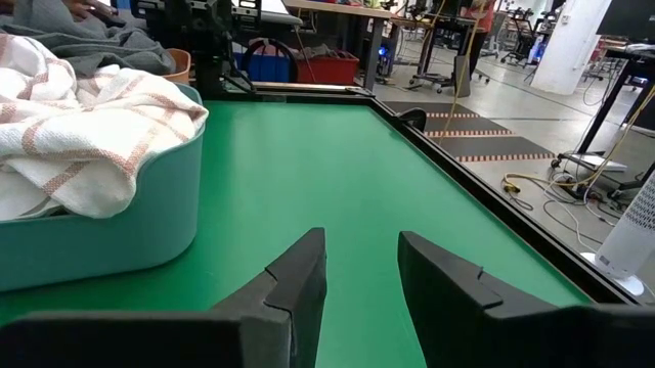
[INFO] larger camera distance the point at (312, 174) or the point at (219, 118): The point at (219, 118)
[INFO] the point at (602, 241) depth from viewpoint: 81 inches
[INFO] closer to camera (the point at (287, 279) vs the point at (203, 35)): The point at (287, 279)
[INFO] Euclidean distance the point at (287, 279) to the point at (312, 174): 16 inches
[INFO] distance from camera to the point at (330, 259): 13 inches
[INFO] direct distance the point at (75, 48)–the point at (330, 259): 13 inches
